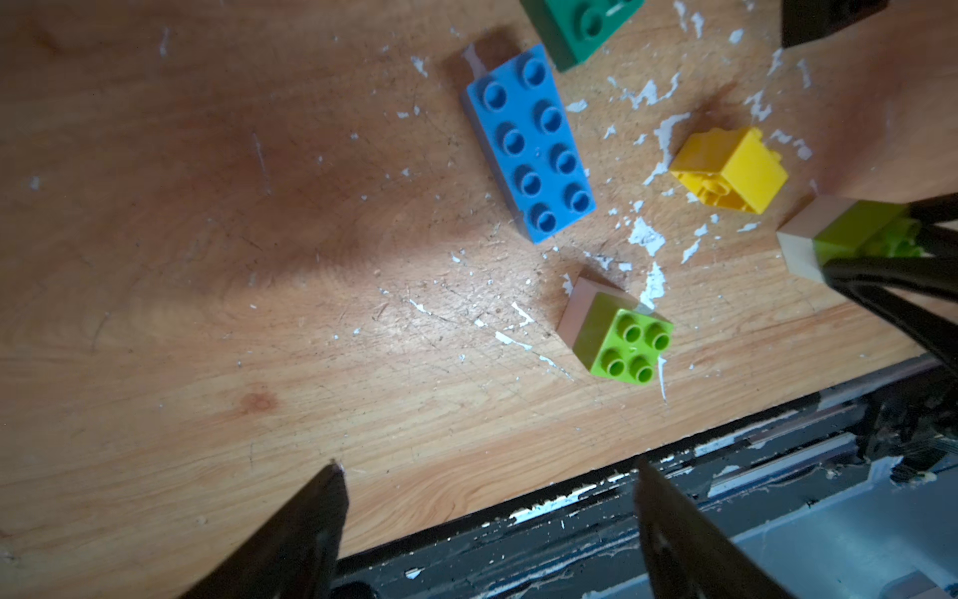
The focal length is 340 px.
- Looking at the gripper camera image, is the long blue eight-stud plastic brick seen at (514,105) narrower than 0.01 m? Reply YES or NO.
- NO
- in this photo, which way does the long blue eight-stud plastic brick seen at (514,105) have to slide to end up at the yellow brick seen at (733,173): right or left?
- right
